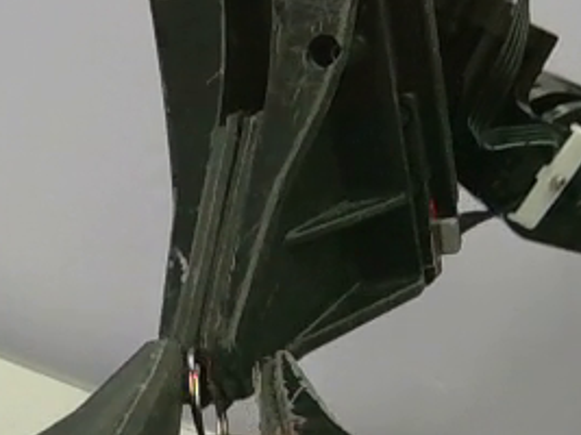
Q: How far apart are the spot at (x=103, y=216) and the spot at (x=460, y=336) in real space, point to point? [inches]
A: 14.4 in
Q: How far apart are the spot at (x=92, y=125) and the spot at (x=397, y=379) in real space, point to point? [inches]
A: 15.2 in
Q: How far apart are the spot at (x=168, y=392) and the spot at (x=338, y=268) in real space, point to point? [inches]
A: 3.3 in
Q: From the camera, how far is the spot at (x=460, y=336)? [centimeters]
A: 81.0 cm
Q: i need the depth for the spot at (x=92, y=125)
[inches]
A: 32.3 in
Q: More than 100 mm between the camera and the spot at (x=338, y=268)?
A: Yes
